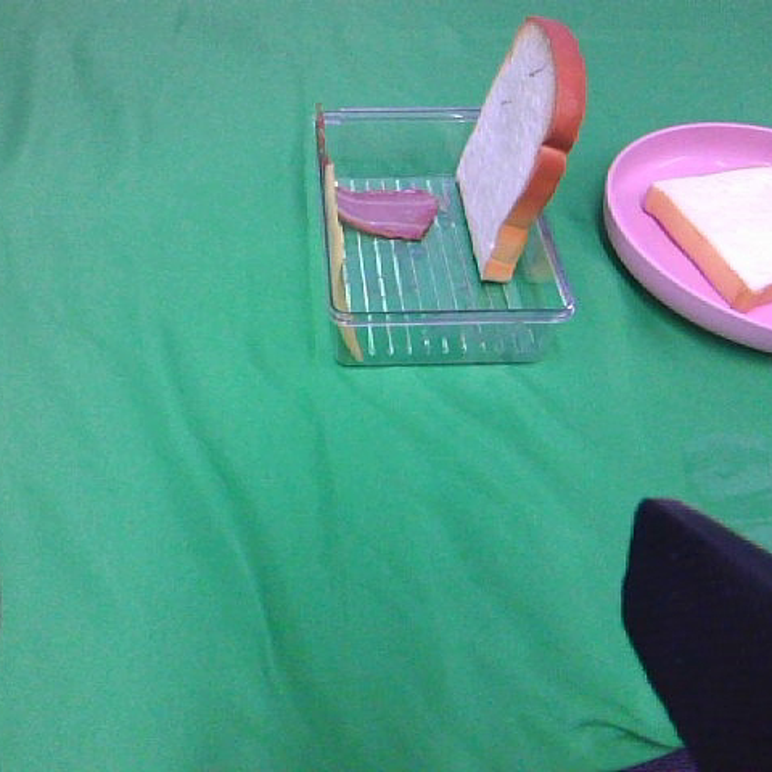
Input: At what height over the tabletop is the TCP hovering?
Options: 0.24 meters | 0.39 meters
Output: 0.24 meters
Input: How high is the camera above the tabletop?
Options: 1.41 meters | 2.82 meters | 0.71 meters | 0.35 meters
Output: 0.35 meters
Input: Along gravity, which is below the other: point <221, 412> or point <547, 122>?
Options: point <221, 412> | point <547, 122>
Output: point <221, 412>
